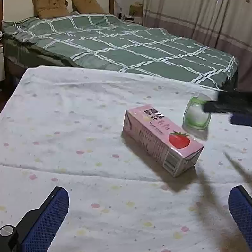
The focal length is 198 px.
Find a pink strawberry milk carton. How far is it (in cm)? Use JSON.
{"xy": [163, 142], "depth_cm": 26.0}
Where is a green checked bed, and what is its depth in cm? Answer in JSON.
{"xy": [116, 46], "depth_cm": 136.4}
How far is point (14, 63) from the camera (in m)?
1.344
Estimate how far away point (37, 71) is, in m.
0.398
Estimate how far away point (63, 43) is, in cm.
123.2
